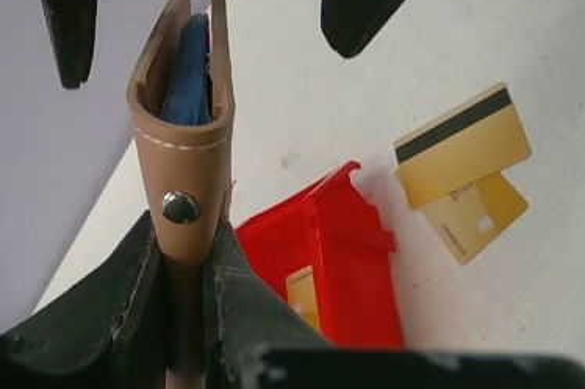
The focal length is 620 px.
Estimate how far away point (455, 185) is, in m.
0.39
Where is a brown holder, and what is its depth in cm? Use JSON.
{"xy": [183, 160], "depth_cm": 10.3}
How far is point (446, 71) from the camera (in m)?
0.41
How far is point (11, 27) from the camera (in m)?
0.66
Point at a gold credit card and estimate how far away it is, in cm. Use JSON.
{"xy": [468, 219], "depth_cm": 37.2}
